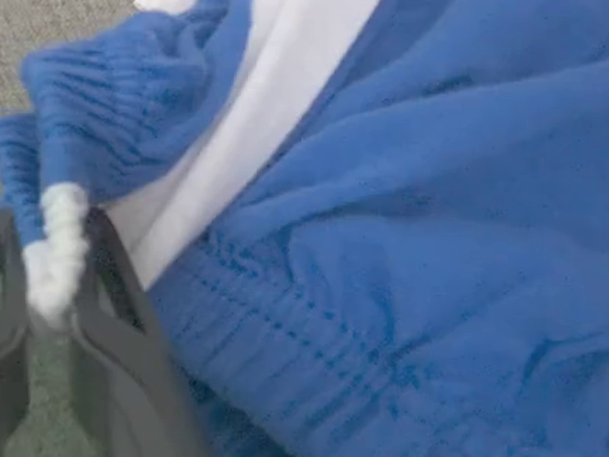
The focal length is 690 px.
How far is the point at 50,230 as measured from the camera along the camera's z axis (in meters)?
0.085

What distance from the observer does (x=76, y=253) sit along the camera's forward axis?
0.083 m

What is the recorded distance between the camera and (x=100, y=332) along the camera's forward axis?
0.247ft

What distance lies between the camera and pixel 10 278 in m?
0.080

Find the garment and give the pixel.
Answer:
(527, 232)
